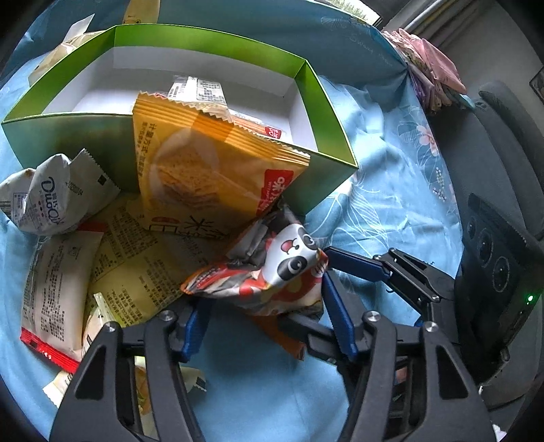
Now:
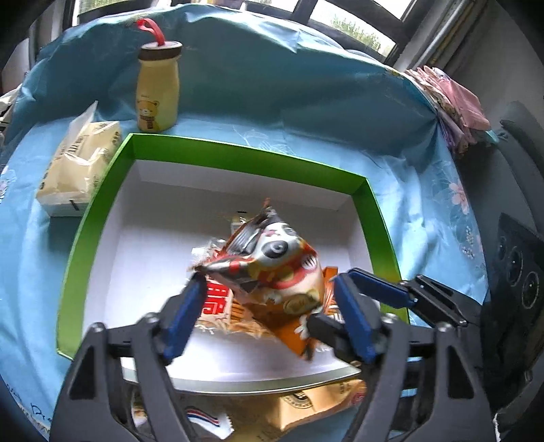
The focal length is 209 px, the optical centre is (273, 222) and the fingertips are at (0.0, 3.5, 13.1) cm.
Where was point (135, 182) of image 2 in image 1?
[108, 66]
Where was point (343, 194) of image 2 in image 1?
[288, 78]
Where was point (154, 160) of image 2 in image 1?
[128, 46]
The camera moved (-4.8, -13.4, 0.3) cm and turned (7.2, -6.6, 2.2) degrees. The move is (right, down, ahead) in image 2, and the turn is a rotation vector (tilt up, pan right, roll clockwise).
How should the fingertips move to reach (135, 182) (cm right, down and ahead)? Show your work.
In image 1: (108, 66)
Lens distortion: too large to triangulate
Depth ≈ 19.3 cm
Right of the camera ≈ -15.4 cm
Down from the camera ≈ -4.5 cm
Offset = (right, down, depth) - fingertips = (-15.4, -4.5, 19.3) - (0.0, 3.5, 13.1) = (-15.4, -8.0, 6.2) cm
Would closing now pinch that exact spot? no
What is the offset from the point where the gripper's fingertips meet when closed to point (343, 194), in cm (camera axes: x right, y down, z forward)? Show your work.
In image 1: (288, 78)
Lens distortion: too large to triangulate
Depth ≈ 25.5 cm
Right of the camera ≈ 9.0 cm
Down from the camera ≈ -3.6 cm
Offset = (right, down, depth) - fingertips = (9.0, -3.6, 25.5) - (0.0, 3.5, 13.1) = (9.0, -7.1, 12.4) cm
Would closing now pinch that exact spot? no
